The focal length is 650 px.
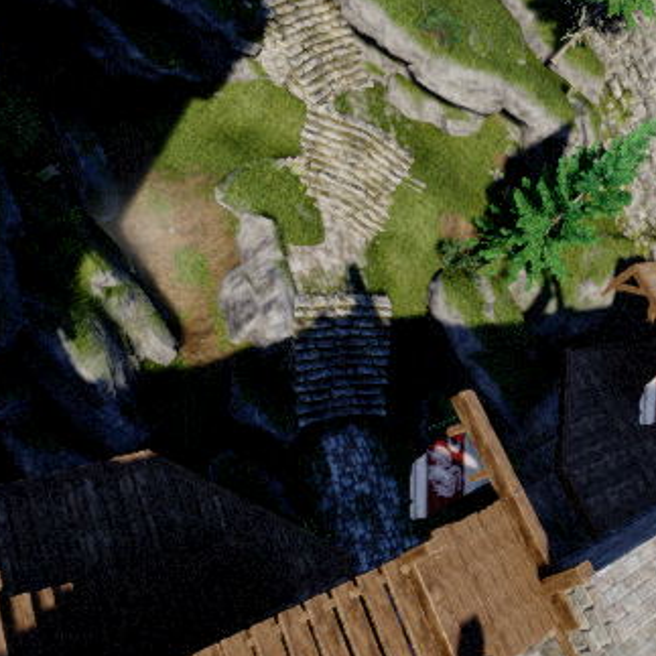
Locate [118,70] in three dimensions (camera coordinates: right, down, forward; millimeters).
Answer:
(-6573, -8320, 21658)

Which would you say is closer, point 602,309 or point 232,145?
point 232,145

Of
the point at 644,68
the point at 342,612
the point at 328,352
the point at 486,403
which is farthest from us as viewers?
the point at 644,68

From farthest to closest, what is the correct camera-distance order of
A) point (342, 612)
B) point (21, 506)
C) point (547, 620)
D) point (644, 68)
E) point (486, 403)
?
point (644, 68) → point (486, 403) → point (21, 506) → point (547, 620) → point (342, 612)

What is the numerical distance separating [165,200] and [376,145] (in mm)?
7836

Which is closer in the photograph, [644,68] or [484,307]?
[484,307]

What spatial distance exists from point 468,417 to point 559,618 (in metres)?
3.38

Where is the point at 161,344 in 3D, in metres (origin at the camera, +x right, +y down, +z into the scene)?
(-4.65, 0.45, 19.36)

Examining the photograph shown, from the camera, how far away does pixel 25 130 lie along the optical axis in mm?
17167

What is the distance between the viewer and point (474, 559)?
9.60 metres

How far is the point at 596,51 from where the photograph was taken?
92.9ft

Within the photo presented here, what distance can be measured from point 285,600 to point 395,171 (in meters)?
15.6

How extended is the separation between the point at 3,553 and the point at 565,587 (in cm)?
993

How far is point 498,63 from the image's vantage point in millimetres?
25012

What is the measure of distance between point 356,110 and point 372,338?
8.74m

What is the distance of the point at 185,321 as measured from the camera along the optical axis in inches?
832

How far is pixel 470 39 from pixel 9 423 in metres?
20.9

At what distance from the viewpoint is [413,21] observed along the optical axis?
2424cm

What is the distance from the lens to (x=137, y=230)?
69.5ft

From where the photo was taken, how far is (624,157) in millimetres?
20279

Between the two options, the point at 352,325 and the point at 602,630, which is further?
the point at 352,325

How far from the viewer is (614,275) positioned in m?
27.1

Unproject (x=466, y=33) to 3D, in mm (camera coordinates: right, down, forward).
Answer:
(5626, -11762, 25304)
